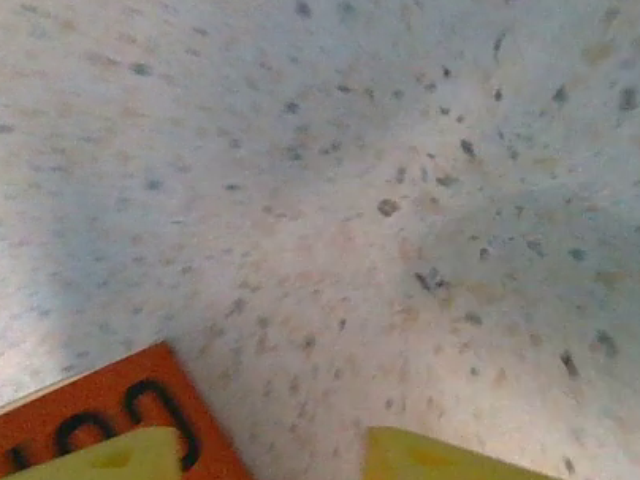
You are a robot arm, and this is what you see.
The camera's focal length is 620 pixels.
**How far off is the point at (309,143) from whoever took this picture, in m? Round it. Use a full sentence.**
The point at (309,143) appears at a camera distance of 0.12 metres.

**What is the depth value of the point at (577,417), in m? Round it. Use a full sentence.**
Looking through the camera, the point at (577,417) is about 0.11 metres away.

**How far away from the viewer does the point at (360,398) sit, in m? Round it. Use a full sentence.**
Along the camera's viewing axis, the point at (360,398) is 0.13 metres out.

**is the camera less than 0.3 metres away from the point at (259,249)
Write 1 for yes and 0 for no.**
1

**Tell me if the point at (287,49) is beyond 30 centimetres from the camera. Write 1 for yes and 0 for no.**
0

